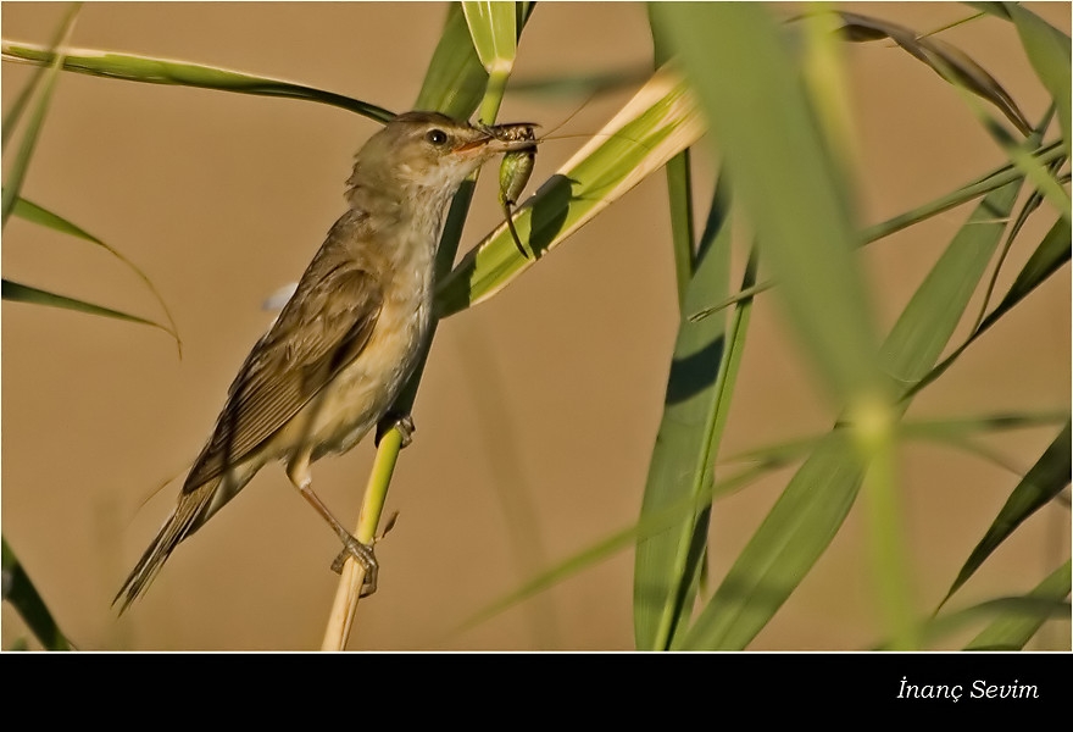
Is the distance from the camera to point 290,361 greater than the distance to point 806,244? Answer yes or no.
yes
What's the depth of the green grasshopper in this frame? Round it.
Somewhere near 19 in.
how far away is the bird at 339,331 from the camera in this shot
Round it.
22 in.
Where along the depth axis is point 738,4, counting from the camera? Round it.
Around 11 in.
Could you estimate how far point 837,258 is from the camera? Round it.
Point 837,258 sits about 11 in away.
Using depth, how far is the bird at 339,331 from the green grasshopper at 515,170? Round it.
Best guess: 4 in.
